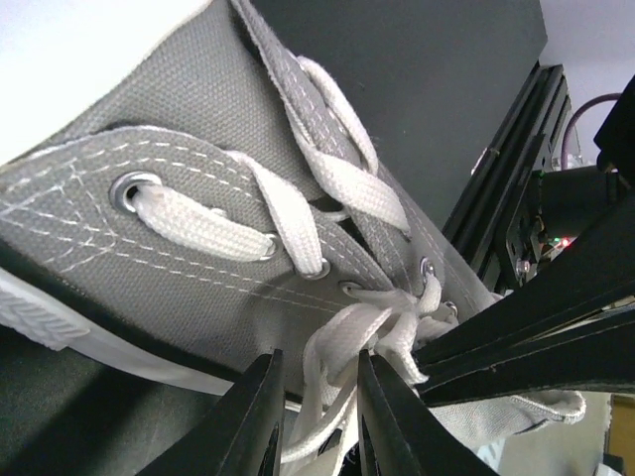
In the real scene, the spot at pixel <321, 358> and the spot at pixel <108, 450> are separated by 61mm, point to point.
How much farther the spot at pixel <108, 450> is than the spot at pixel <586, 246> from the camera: 21mm.
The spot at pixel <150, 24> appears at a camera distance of 67mm.
